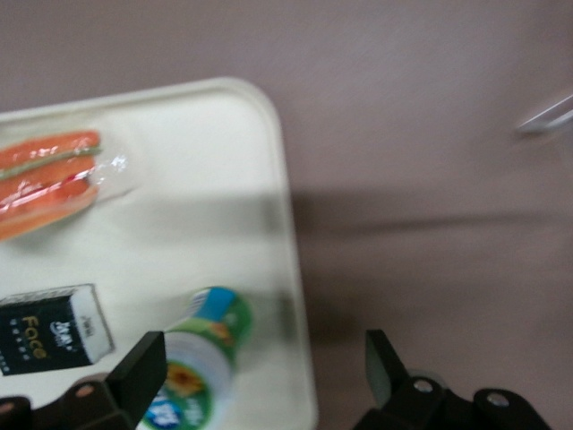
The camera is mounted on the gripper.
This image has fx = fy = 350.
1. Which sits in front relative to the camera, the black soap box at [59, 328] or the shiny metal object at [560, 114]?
Should be the shiny metal object.
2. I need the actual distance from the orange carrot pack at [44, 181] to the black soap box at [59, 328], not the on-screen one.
Estimated: 0.103 m.
